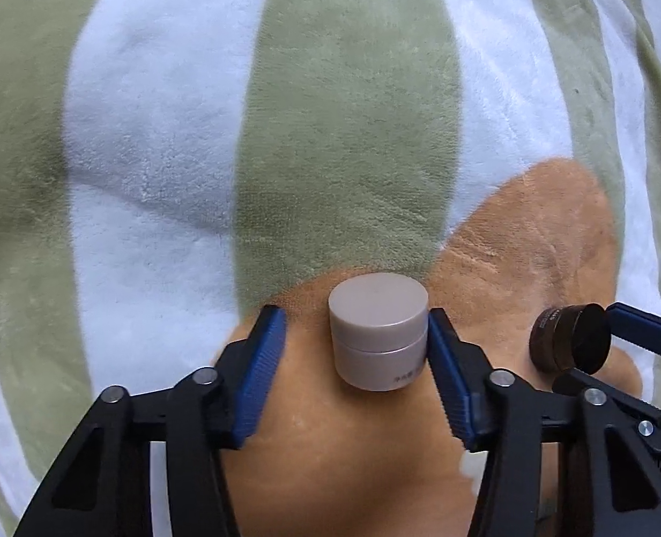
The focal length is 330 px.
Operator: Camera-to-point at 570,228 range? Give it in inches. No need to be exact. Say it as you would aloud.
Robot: five inches
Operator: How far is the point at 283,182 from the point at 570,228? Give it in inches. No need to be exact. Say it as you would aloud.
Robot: five inches
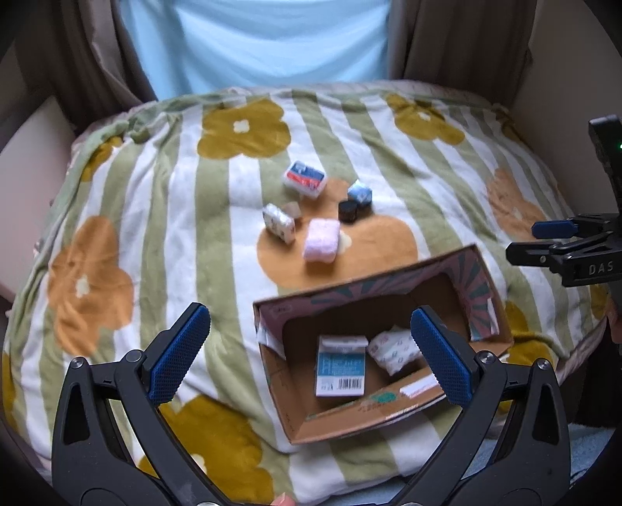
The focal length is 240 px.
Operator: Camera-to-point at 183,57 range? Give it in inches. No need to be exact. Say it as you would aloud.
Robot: twenty-eight inches
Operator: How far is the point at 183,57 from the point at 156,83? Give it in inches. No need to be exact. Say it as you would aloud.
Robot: seven inches
